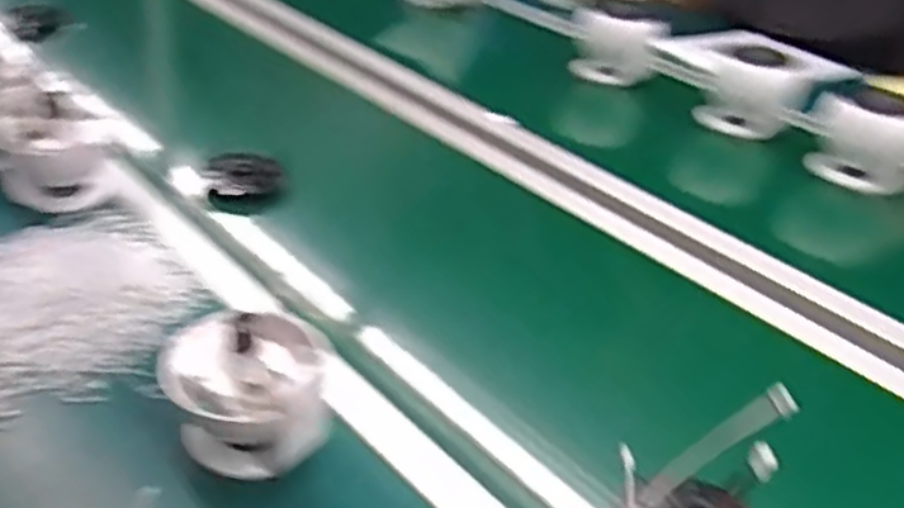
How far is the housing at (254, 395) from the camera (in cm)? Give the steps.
Edge pixels: (156, 375), (324, 375)
Physical size ≈ 12.8 cm
Apparent size = 324 − 156 = 168 px
Focal length ≈ 840 px
Distance from the camera = focal length × physical size / apparent size = 840 × 12.8 / 168 = 64.0 cm
